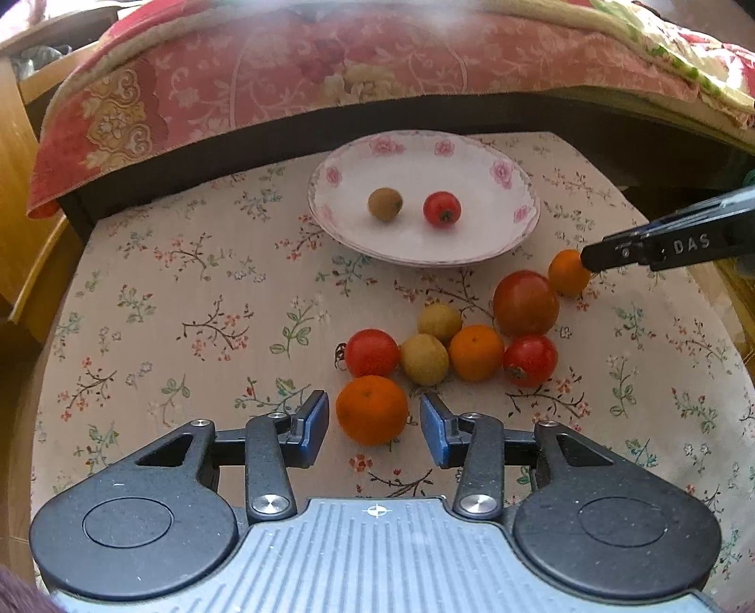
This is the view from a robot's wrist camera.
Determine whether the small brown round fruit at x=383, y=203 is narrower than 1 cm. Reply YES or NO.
NO
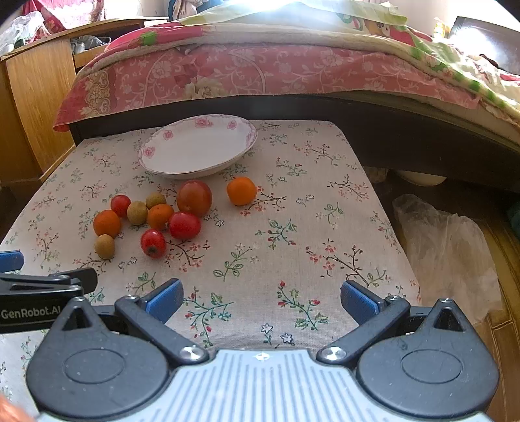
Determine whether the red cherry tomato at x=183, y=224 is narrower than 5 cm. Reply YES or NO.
YES
